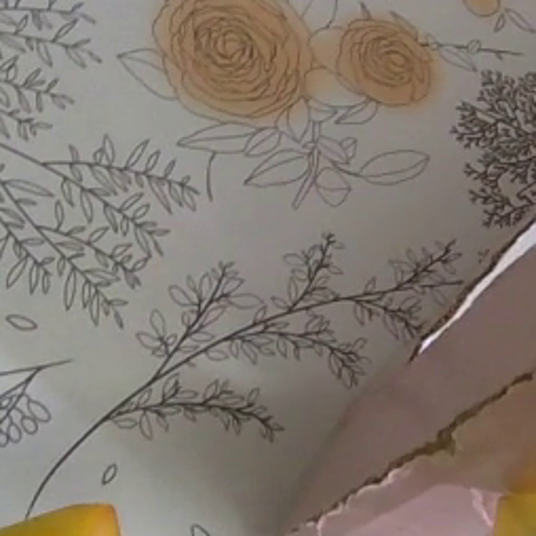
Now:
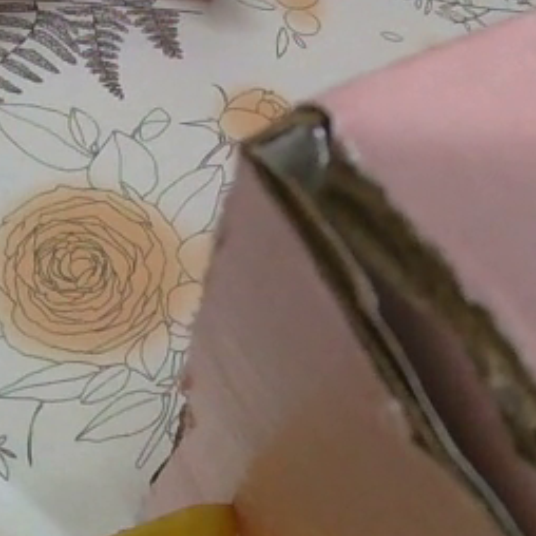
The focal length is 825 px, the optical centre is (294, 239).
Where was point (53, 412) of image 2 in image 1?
[224, 161]
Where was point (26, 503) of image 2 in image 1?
[211, 229]
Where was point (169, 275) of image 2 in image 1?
[304, 60]
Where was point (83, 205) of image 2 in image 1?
out of view
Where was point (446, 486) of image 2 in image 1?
moved
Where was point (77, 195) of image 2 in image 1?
out of view
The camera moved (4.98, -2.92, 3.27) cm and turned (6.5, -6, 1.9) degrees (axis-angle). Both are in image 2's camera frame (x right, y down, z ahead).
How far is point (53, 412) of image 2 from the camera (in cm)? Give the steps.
Same point in image 1: (224, 161)
Lens distortion: small
Without the rotation = (224, 161) rotated by (-6.5, 6, -1.9) degrees = (310, 256)
Disparity in x = 310 - 53 = 257 px
Pixels from centre = 310 - 294 = 16 px
Depth = (focal length * move right - pixels from centre * move ahead) / disparity = (825 * 4.98 - 16 * 3.27) / 257 = (4108.5 - 52.32) / 257 = 4056.18 / 257 = 15.8 cm
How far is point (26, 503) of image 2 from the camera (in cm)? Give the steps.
Same point in image 1: (211, 229)
Lens distortion: small
Without the rotation = (211, 229) rotated by (-6.5, 6, -1.9) degrees = (299, 324)
Disparity in x = 299 - 26 = 273 px
Pixels from centre = 299 - 294 = 5 px
Depth = (focal length * move right - pixels from centre * move ahead) / disparity = (825 * 4.98 - 5 * 3.27) / 273 = (4108.5 - 16.35) / 273 = 4092.15 / 273 = 15.0 cm
